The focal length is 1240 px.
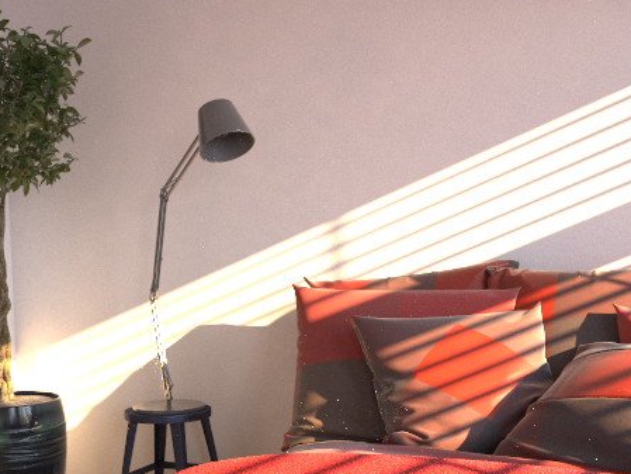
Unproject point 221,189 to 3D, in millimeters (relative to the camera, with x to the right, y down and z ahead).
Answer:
(-372, -187, 4900)

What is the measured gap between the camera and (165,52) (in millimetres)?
4976

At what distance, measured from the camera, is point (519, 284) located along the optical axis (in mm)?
4182

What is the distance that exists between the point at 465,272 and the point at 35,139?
1.65 m

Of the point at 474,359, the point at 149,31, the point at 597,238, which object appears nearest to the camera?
the point at 474,359

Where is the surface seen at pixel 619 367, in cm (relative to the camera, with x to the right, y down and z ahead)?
(82, 36, 343)

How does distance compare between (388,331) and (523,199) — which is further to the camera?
(523,199)

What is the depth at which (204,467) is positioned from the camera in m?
3.15

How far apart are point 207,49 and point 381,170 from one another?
2.84ft

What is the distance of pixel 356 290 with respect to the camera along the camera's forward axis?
13.8 feet

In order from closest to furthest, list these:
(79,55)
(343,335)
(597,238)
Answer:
1. (343,335)
2. (597,238)
3. (79,55)

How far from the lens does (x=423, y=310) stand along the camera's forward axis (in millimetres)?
4064

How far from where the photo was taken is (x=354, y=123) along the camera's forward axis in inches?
184

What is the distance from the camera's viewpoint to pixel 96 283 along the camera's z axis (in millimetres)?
5139

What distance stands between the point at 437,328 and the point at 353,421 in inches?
15.3

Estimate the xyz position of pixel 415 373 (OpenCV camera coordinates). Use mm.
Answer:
(295, 407, 3726)

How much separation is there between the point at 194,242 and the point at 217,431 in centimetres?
76

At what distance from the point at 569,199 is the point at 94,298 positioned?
1.99 meters

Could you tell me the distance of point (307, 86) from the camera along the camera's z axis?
15.6 feet

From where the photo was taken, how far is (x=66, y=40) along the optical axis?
5.15 metres

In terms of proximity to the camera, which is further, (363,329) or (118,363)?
(118,363)

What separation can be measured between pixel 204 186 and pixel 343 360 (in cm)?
124

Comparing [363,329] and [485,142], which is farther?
[485,142]
